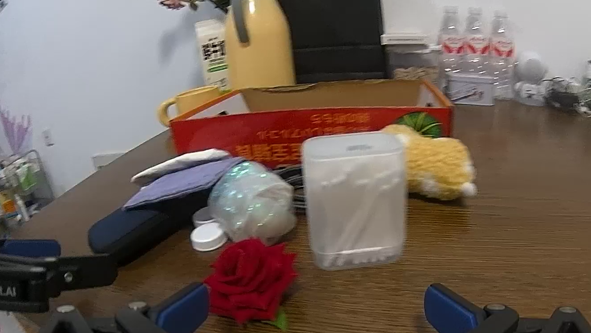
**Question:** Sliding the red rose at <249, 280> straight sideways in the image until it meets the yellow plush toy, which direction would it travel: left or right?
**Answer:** right

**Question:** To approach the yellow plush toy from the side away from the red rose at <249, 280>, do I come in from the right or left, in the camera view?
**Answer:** right

